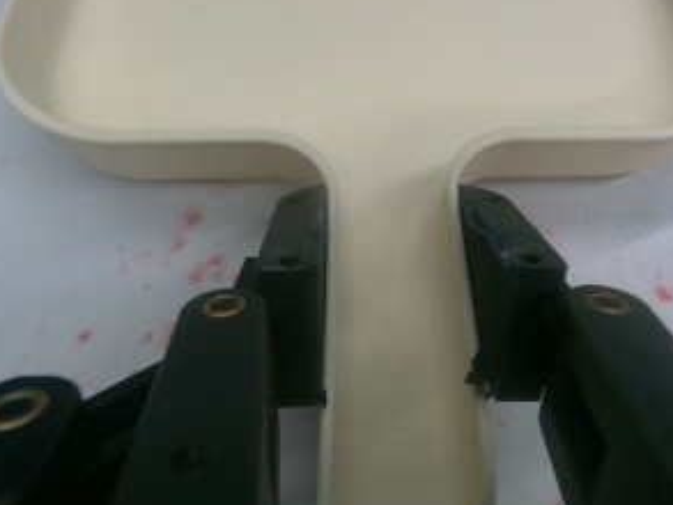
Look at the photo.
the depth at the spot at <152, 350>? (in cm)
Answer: The spot at <152, 350> is at a depth of 10.6 cm.
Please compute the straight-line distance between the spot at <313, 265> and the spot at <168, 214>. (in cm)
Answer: From the spot at <313, 265> to the spot at <168, 214> it is 6.0 cm.
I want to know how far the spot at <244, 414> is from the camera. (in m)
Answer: The spot at <244, 414> has a depth from the camera of 0.051 m.
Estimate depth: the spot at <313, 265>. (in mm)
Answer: The camera is separated from the spot at <313, 265> by 72 mm.
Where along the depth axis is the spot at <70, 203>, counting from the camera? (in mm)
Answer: The distance from the camera to the spot at <70, 203> is 120 mm.
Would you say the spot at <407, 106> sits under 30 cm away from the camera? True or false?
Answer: True
